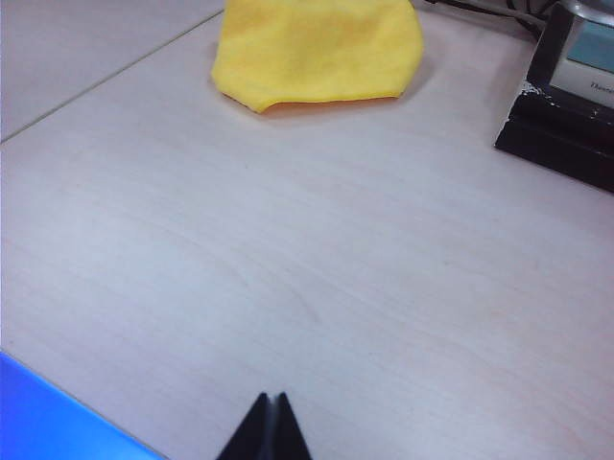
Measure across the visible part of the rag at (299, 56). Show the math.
Actual size ~ 19.5 cm
Endpoints: (216, 56), (421, 56)
Size in the image = 421 - 216 = 205 px
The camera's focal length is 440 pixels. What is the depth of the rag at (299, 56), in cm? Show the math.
Depth = focal length * actual size / size in the image = 440 * 19.5 / 205 = 41.9 cm
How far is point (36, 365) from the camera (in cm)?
21.8
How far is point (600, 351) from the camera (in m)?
0.26
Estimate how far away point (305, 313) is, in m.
0.25
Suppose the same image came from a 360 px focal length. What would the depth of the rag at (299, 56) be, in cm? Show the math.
Depth = focal length * actual size / size in the image = 360 * 19.5 / 205 = 34.2 cm
